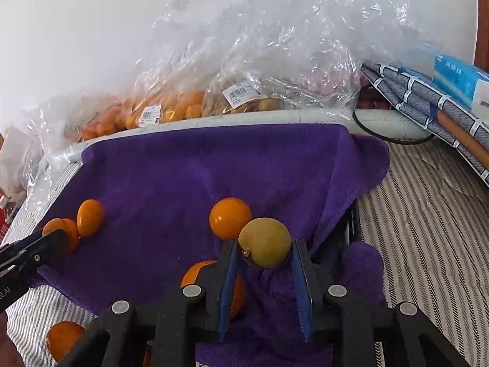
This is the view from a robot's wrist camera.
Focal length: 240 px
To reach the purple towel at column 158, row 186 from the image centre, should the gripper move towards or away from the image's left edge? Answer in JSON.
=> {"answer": "towards"}
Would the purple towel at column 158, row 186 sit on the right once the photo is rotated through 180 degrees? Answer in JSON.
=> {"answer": "yes"}
